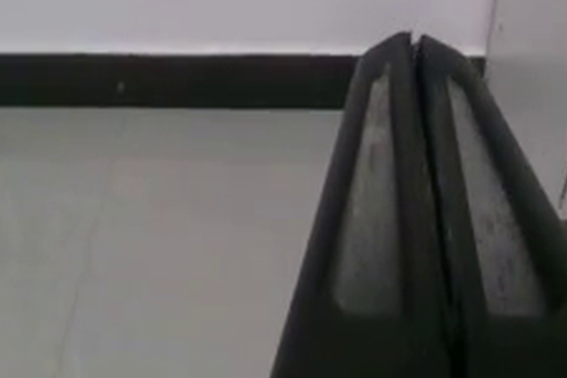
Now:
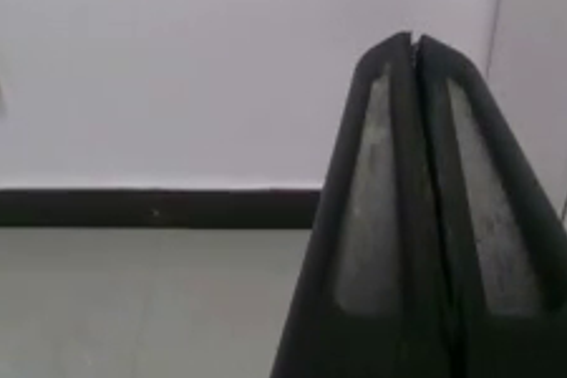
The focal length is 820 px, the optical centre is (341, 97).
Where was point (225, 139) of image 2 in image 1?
out of view
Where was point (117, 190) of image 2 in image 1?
[72, 55]
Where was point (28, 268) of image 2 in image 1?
out of view
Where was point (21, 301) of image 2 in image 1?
out of view
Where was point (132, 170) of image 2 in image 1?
[90, 30]
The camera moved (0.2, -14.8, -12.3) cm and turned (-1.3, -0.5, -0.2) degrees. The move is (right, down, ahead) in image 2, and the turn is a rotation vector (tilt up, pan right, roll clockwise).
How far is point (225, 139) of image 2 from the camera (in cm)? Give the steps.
Match in image 1: out of view, so can't triangulate
Estimated depth ≈ 79.9 cm
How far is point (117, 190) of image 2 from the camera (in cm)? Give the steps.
Match in image 1: (72, 55)
Lens distortion: small
With the camera's turn undone = (72, 55) rotated by (1.3, 0.5, 0.2) degrees = (80, 36)
Shift in y = 36 - 190 = -154 px
Pixels from centre = 36 - 97 = -61 px
Depth = (focal length × move down - pixels from centre × move ahead) / shift = (820 × (-14.8) - (-61) × (-12.3)) / (-154) = (-12136 - 750.3) / (-154) = -12886.3 / (-154) = 83.7 cm
